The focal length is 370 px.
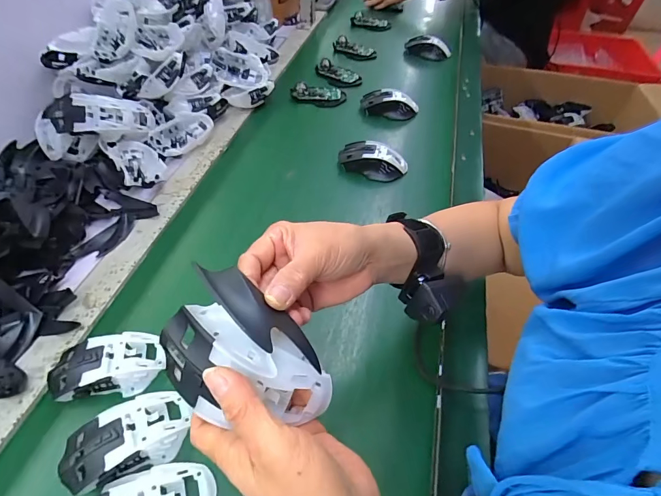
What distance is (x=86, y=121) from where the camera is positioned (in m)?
0.568

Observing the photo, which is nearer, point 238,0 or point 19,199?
point 19,199

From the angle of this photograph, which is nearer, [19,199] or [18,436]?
[18,436]

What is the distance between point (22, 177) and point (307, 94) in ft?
1.704

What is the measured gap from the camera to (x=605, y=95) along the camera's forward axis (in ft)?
3.875

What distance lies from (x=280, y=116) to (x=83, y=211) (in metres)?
0.382

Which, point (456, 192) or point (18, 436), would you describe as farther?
point (456, 192)

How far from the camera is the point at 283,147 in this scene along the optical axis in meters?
0.645

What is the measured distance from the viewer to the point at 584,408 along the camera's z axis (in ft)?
0.673

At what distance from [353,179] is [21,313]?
0.475m

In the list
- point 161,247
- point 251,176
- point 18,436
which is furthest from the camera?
point 251,176

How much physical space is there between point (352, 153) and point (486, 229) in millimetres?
300

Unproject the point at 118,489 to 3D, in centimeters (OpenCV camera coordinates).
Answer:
(-17.6, 20.1, 31.0)

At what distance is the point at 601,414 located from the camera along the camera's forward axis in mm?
197

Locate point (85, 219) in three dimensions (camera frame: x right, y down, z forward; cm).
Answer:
(-35.7, -4.1, 54.3)

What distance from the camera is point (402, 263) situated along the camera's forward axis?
32.2 centimetres

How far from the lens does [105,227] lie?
1.832 feet

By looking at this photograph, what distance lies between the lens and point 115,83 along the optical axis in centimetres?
62.3

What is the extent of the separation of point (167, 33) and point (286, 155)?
1.036ft

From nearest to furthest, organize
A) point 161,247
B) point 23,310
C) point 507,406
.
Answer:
point 507,406
point 23,310
point 161,247

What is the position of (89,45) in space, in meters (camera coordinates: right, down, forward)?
(-0.409, -0.345, 0.635)

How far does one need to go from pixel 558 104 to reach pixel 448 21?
44.6cm

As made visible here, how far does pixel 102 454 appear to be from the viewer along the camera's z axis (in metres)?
0.326
